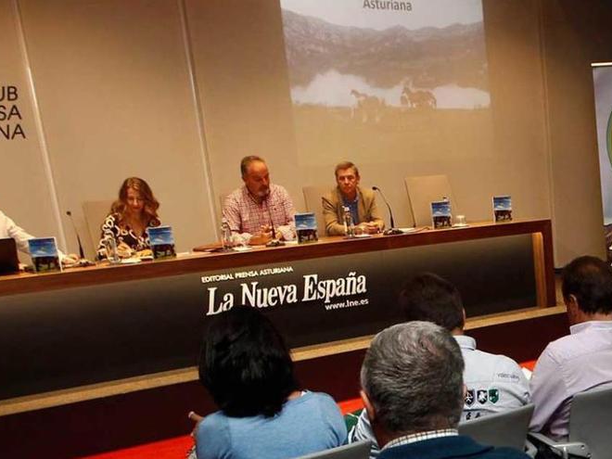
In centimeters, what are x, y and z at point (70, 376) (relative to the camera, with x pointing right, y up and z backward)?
(-121, -75, -265)

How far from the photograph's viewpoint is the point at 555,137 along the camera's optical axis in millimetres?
5118

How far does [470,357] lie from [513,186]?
4154 mm

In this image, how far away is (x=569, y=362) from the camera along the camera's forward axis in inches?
55.1

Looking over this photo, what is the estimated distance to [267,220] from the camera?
3.54m

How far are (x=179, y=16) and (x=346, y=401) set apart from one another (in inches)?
129

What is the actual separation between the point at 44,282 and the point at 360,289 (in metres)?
1.69

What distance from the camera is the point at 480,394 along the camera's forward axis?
1.34 m

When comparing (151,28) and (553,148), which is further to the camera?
(553,148)

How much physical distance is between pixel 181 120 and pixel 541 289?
3.07 meters

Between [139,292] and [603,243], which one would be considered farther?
[603,243]

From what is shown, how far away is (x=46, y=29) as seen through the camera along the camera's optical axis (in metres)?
3.91

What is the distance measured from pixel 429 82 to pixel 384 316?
2.66m

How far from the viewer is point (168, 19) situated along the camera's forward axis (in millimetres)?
4152

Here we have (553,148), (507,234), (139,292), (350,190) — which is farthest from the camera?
(553,148)

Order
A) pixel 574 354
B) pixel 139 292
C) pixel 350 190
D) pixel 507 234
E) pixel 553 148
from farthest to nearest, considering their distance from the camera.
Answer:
pixel 553 148
pixel 350 190
pixel 507 234
pixel 139 292
pixel 574 354

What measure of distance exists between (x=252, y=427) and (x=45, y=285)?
176 centimetres

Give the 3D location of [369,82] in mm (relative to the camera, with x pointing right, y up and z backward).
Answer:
(588, 1360, -4641)

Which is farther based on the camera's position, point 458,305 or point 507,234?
point 507,234

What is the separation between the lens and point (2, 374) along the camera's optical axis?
2.56 m

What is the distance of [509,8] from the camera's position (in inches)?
194

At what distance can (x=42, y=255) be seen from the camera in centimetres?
257

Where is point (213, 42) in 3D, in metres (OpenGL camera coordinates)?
(-0.76, 1.56, -4.23)
